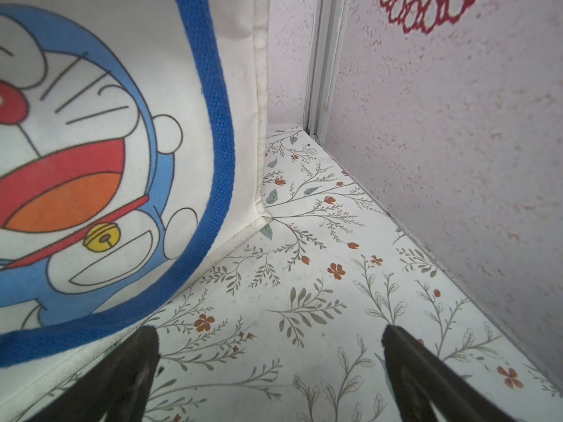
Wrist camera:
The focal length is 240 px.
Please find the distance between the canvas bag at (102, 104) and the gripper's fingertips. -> 136 mm
